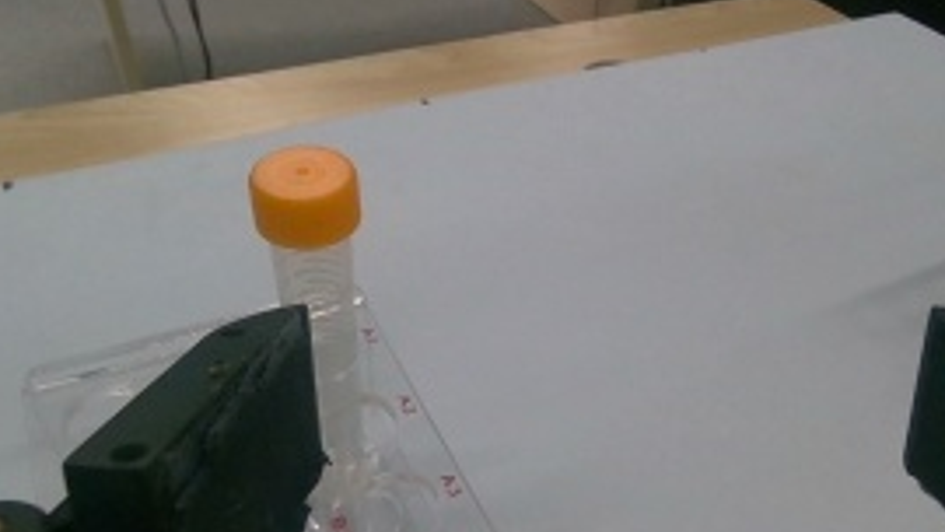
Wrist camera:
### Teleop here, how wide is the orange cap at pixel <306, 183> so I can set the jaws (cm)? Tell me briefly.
The orange cap at pixel <306, 183> is roughly 2.0 cm across.

